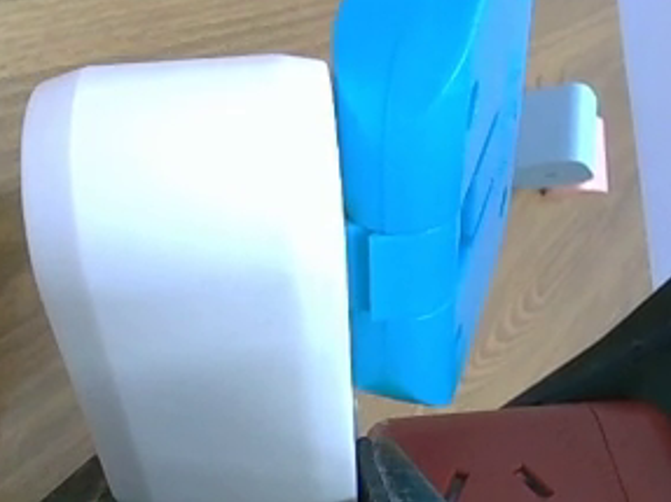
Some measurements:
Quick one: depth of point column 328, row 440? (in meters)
Approximately 0.103 meters
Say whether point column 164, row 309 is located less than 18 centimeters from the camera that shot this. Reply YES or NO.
YES
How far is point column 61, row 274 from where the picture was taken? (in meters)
Approximately 0.086 meters
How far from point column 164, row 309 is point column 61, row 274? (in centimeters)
Approximately 1.0 centimeters
